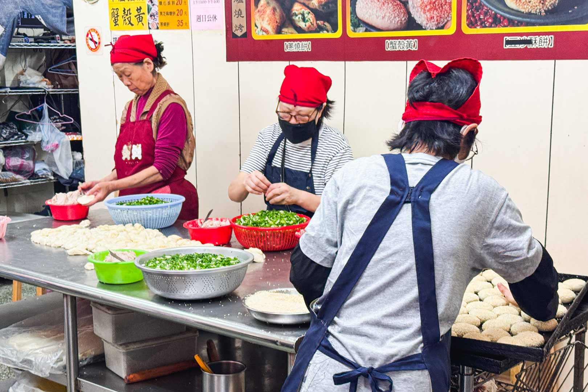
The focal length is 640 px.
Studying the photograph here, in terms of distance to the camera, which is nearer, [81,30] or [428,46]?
[428,46]

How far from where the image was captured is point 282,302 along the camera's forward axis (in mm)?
2146

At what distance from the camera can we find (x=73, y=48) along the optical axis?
21.8 ft

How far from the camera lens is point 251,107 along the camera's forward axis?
427 centimetres

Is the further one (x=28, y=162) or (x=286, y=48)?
(x=28, y=162)

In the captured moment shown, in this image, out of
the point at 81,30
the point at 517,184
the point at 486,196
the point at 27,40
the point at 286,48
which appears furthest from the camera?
the point at 27,40

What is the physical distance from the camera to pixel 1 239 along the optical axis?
3.26 metres

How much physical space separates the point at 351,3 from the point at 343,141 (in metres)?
0.87

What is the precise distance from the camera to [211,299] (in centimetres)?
231

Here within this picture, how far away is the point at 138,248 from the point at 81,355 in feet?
1.68

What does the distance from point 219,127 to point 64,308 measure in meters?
2.15

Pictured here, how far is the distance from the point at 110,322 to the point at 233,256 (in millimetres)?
588

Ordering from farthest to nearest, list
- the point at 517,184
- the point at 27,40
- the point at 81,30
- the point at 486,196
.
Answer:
1. the point at 27,40
2. the point at 81,30
3. the point at 517,184
4. the point at 486,196

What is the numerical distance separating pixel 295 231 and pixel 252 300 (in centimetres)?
72

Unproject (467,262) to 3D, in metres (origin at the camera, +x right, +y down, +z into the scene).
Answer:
(0.44, 0.17, 1.62)

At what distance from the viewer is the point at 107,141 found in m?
5.16

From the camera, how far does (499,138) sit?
10.9 ft

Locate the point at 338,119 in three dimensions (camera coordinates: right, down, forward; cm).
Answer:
(27, -47, 389)

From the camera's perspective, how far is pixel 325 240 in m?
1.70

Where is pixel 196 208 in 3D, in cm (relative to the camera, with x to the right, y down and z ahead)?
(-60, 8, 395)

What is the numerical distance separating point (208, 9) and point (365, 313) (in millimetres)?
3228

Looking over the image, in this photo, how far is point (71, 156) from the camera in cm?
654

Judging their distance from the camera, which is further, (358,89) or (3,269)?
(358,89)
